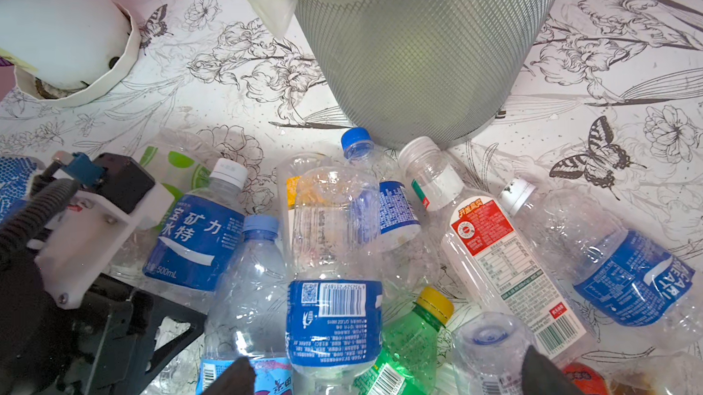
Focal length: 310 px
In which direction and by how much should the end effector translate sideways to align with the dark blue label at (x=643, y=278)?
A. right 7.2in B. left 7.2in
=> A. right 7.2in
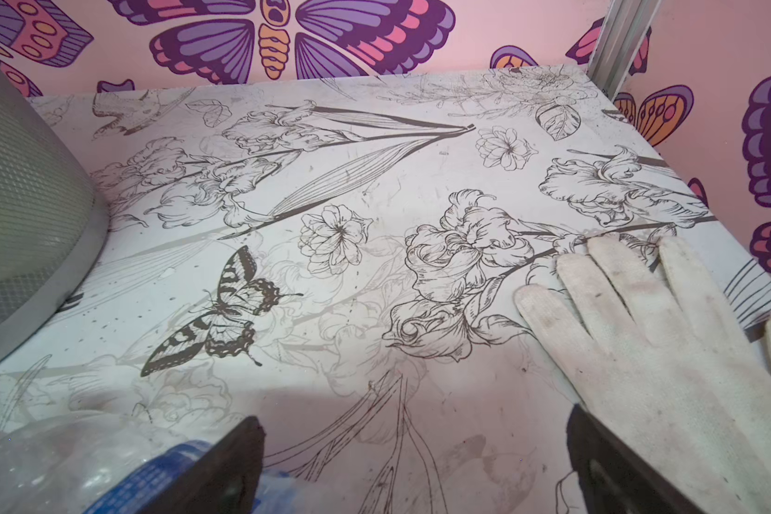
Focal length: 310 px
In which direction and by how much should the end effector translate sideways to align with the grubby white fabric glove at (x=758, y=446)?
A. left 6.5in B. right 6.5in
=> B. right 6.5in
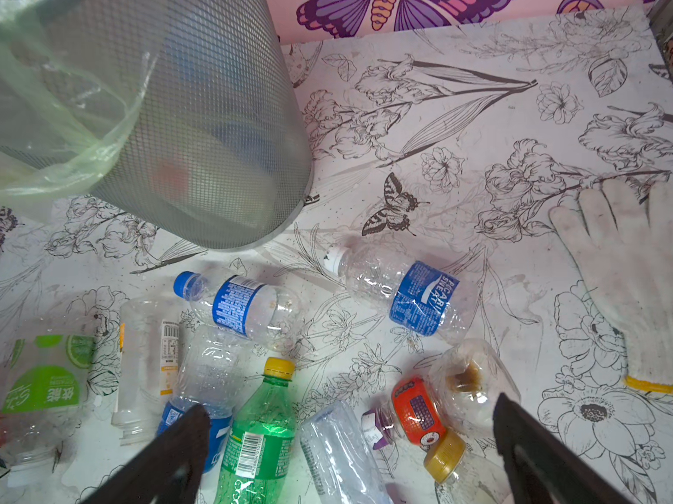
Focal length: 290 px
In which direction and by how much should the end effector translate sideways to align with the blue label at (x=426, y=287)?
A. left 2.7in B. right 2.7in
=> B. right 2.7in
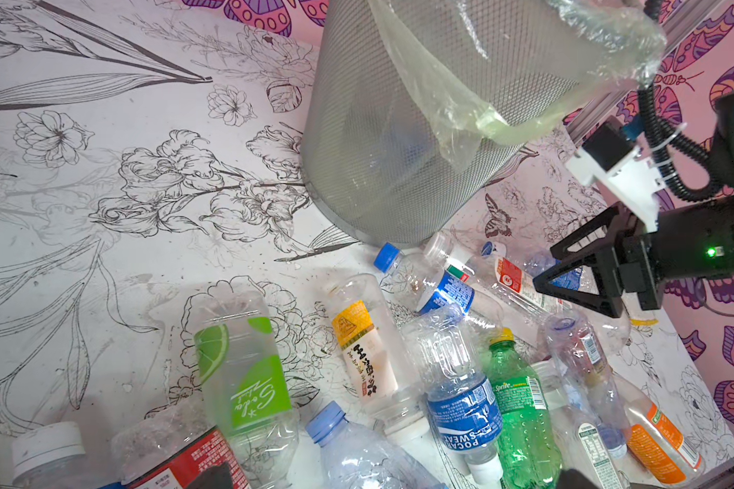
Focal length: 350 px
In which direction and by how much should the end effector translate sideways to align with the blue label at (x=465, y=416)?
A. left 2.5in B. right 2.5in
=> B. right 2.5in
